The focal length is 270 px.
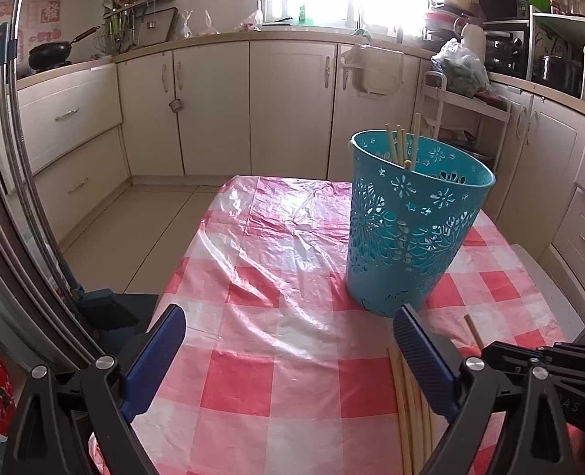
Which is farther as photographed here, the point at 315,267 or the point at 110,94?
the point at 110,94

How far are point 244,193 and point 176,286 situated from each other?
0.217 m

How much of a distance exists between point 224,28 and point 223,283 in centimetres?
165.6

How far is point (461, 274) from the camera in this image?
304 millimetres

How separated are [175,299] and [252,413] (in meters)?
0.143

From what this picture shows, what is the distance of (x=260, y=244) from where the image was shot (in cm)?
33.8

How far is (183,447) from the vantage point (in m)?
0.139

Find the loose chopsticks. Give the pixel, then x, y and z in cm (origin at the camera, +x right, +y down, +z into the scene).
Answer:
[400, 406], at (8.9, 13.9, 17.5)

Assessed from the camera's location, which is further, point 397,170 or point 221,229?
point 221,229

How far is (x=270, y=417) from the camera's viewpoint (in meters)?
0.170

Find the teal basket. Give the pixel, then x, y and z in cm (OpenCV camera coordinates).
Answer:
[411, 228], at (8.8, -0.6, 18.4)

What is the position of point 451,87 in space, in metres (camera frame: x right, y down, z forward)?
(0.580, -0.539, 0.730)

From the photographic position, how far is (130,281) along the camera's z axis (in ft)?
2.680

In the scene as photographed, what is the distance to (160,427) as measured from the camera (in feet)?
0.485

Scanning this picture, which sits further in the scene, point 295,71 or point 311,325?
point 295,71

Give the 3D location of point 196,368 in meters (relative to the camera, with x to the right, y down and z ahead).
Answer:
(-0.081, 0.112, 0.198)

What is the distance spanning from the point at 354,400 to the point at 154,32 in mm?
1907

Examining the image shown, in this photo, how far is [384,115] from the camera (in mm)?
1038

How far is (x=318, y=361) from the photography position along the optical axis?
215 mm
